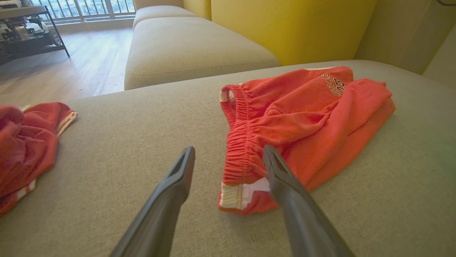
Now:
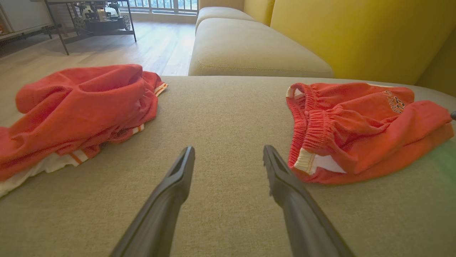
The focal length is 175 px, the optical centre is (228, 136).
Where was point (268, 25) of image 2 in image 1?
[209, 18]
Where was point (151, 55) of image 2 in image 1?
[89, 69]
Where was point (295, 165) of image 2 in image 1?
[220, 204]
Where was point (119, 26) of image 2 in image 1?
[47, 42]
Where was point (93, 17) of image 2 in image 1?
[12, 36]
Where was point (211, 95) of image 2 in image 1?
[132, 116]
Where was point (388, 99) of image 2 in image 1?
[327, 82]
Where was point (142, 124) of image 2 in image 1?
[33, 180]
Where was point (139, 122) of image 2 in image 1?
[26, 180]
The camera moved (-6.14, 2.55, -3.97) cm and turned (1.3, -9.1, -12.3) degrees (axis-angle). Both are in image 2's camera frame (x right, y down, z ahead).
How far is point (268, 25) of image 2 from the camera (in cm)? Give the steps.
In image 1: (209, 18)
Lens distortion: small
With the camera's turn undone = (209, 18) rotated by (-1.3, 9.1, 12.3) degrees = (262, 25)
Parallax in x = 262 - 268 = -6 px, too small to triangulate
Depth ~ 150.9 cm
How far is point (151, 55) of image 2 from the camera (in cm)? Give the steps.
In image 1: (89, 69)
Lens distortion: too large to triangulate
Depth ~ 167.4 cm
